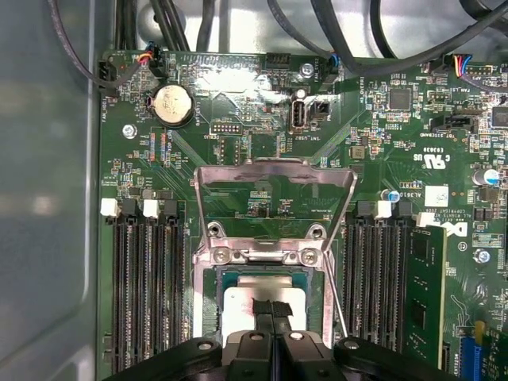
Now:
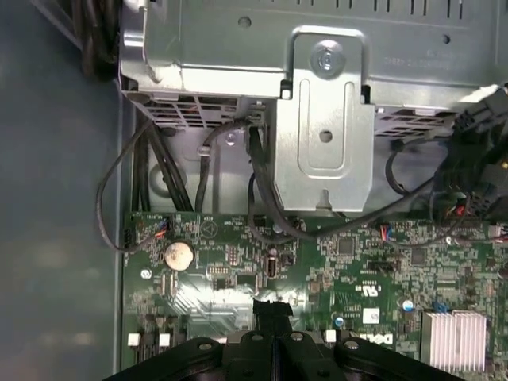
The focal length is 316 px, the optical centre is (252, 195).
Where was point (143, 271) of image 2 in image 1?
[125, 127]
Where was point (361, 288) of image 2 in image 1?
[422, 157]
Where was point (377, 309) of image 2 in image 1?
[445, 188]
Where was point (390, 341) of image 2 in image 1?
[463, 233]
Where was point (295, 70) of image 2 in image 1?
out of view
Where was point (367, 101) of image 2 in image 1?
out of view
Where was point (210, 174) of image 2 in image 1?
[216, 14]
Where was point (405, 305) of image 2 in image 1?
[487, 177]
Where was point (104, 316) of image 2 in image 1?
[66, 166]
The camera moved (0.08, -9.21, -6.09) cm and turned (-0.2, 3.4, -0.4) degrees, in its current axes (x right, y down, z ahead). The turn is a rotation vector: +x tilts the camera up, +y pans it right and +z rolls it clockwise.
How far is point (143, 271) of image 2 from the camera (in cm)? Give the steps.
In image 1: (125, 127)
Lens distortion: small
With the camera's turn undone = (125, 127) rotated by (0.2, -3.4, 0.4) degrees = (103, 123)
Disparity in y = 123 − 271 = -148 px
Pixels from centre = 123 − 195 = -72 px
Depth = (focal length × move down − pixels from centre × move ahead) ÷ disparity = (316 × (-9.21) − (-72) × (-6.09)) ÷ (-148) = (-2910.36 − 438.48) ÷ (-148) = -3348.84 ÷ (-148) = 22.6 cm
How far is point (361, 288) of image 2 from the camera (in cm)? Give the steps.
In image 1: (422, 157)
Lens distortion: small
With the camera's turn undone = (422, 157) rotated by (0.2, -3.4, 0.4) degrees = (399, 158)
Disparity in y = 158 − 288 = -130 px
Pixels from centre = 158 − 195 = -37 px
Depth = (focal length × move down − pixels from centre × move ahead) ÷ disparity = (316 × (-9.21) − (-37) × (-6.09)) ÷ (-130) = (-2910.36 − 225.33) ÷ (-130) = -3135.69 ÷ (-130) = 24.1 cm
